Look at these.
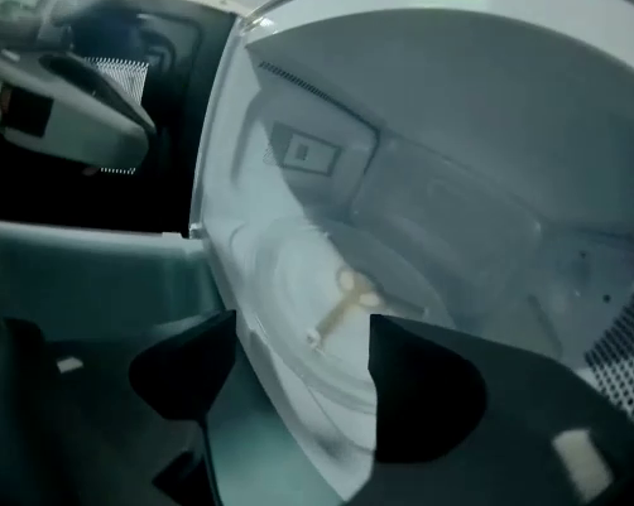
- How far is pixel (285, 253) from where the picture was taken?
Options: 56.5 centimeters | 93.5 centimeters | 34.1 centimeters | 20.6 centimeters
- 20.6 centimeters
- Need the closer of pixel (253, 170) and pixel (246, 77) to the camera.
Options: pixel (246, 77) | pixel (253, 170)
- pixel (246, 77)
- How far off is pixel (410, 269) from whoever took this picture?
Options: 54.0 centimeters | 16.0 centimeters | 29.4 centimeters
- 29.4 centimeters
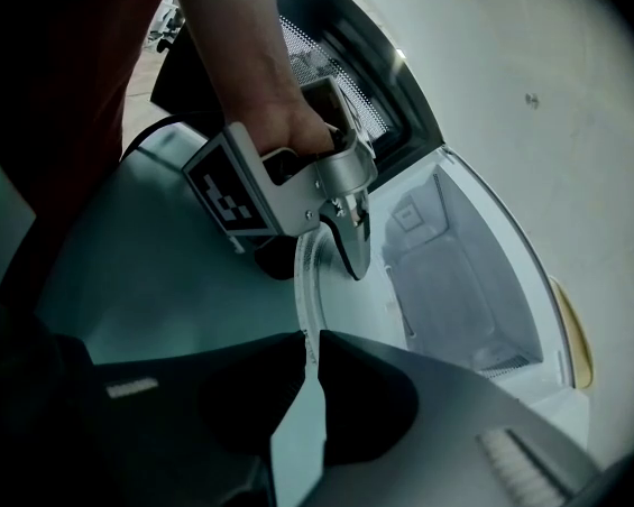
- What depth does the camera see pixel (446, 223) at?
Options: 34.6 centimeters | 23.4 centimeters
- 34.6 centimeters
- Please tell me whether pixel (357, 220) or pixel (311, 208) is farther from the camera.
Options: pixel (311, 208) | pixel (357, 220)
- pixel (357, 220)
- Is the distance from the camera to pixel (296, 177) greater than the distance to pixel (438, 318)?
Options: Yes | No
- No
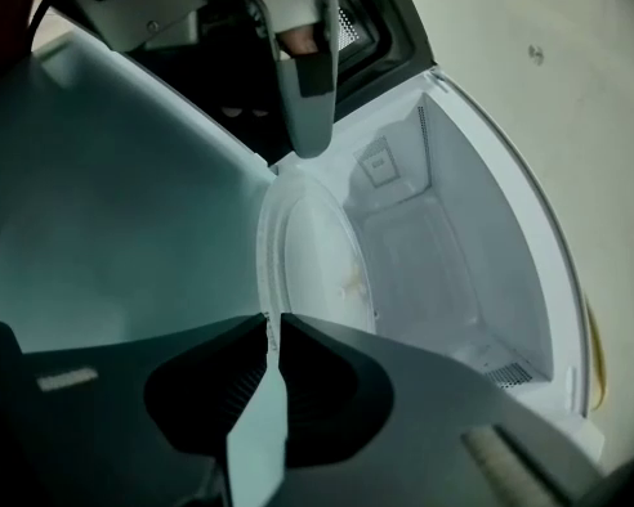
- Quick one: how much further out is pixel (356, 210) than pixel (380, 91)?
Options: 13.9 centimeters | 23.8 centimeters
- 23.8 centimeters
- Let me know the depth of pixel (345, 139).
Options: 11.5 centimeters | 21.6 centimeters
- 21.6 centimeters
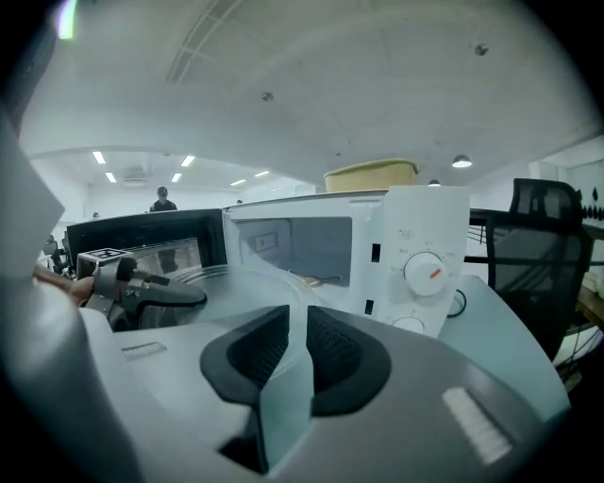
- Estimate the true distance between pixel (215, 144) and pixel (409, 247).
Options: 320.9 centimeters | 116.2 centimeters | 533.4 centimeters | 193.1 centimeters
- 320.9 centimeters
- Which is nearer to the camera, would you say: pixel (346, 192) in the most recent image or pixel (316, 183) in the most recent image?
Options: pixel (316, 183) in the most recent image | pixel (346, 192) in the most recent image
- pixel (346, 192) in the most recent image
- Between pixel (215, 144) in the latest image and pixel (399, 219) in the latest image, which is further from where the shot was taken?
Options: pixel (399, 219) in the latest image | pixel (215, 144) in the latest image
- pixel (215, 144) in the latest image
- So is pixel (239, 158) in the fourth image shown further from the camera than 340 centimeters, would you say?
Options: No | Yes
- No
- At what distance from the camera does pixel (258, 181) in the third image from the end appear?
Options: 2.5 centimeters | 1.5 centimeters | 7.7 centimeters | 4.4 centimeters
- 7.7 centimeters
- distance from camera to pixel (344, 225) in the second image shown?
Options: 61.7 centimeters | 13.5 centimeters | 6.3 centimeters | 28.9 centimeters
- 13.5 centimeters
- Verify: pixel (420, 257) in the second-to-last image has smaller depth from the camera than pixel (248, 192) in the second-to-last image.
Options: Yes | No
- No
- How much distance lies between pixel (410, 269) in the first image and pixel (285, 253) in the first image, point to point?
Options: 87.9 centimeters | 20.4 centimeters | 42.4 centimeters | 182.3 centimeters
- 20.4 centimeters
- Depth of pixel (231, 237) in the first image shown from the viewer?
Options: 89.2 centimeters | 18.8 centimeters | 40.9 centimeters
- 18.8 centimeters
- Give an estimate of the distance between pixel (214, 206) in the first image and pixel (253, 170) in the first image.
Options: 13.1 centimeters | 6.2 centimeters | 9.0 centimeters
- 6.2 centimeters
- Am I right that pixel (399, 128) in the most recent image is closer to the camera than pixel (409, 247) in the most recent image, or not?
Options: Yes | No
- No
